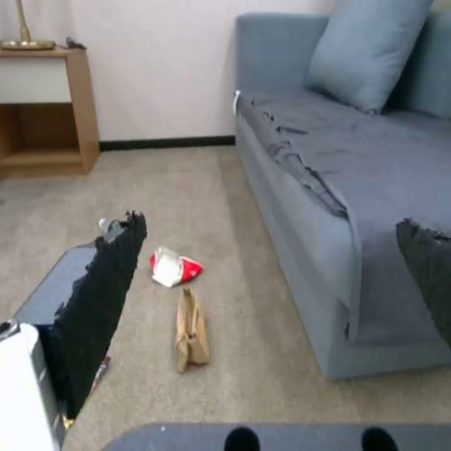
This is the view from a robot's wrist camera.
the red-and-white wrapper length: 15 cm
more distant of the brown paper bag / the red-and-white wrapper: the red-and-white wrapper
